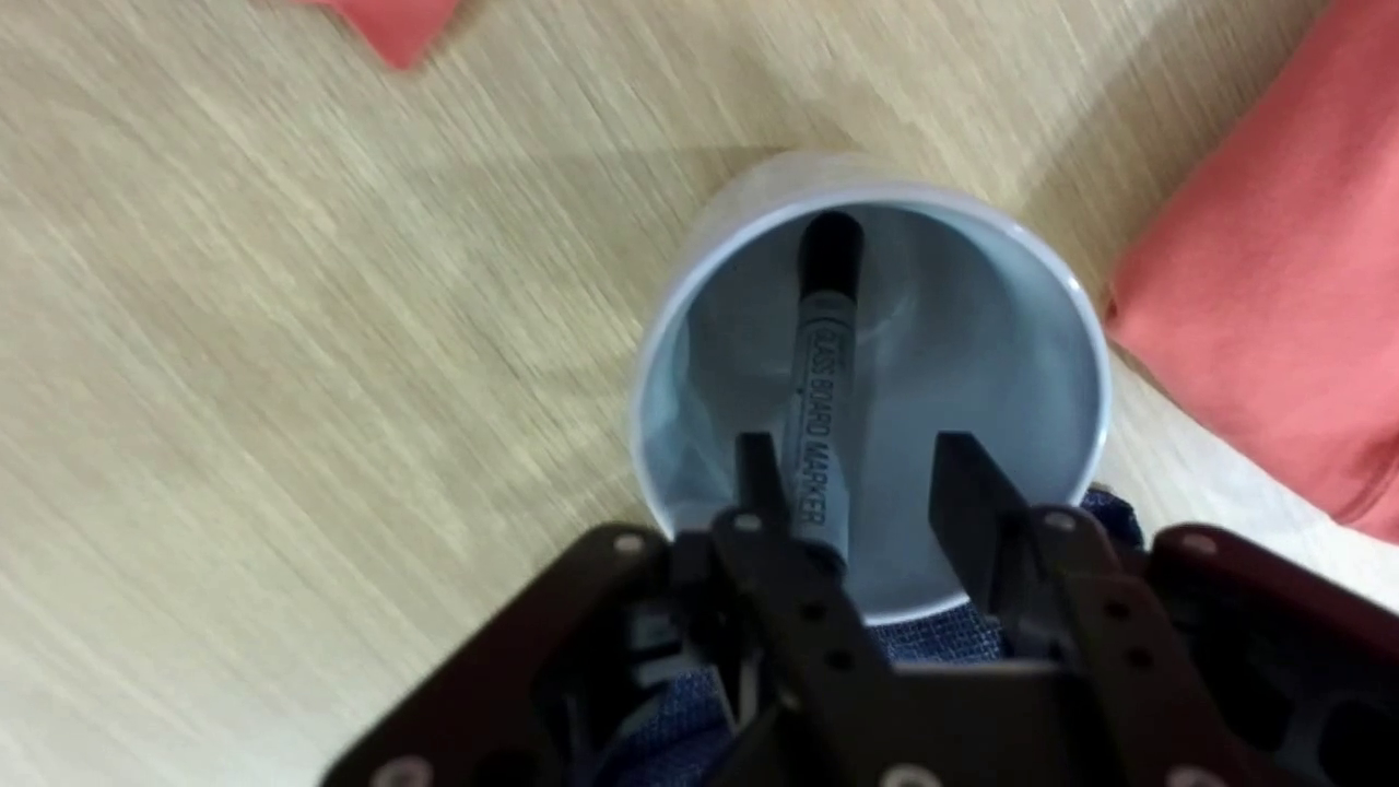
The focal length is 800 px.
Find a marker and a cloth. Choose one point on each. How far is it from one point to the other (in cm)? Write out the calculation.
Marker: at (833, 238), depth: about 21.5 cm
Cloth: at (1255, 285), depth: about 22.1 cm
Difference across the image: about 11.8 cm
Depth difference = 22.1 - 21.5 = 0.6 cm
Distance = sqrt(difference across the image^2 + depth difference^2) = sqrt(11.8^2 + 0.6^2) = 11.8 cm
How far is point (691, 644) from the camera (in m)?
0.120
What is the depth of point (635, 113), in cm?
24.4
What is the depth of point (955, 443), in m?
0.160
